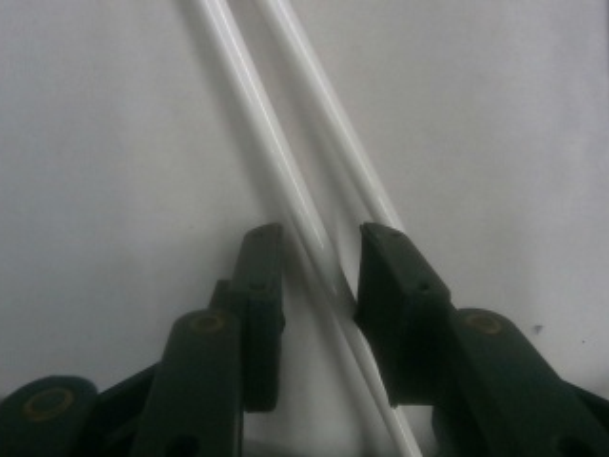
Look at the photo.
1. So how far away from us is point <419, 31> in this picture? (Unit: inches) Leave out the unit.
4.9
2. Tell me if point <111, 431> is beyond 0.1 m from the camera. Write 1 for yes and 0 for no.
0
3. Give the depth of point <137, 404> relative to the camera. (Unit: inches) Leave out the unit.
2.3
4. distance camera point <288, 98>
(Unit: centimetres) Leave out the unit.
11.3
